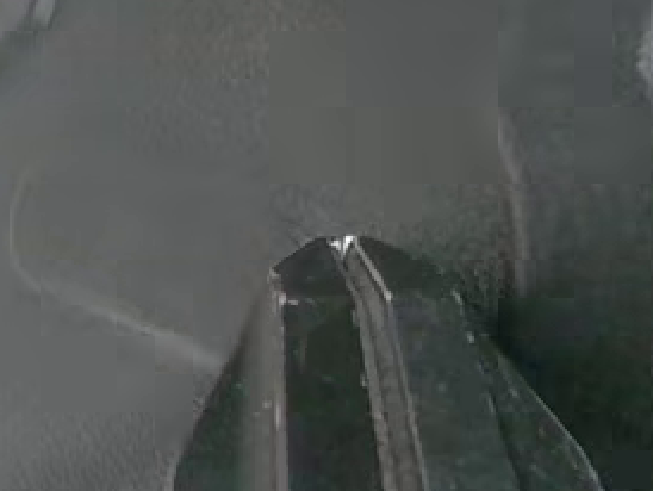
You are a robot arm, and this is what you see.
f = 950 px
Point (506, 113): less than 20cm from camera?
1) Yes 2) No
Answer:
1
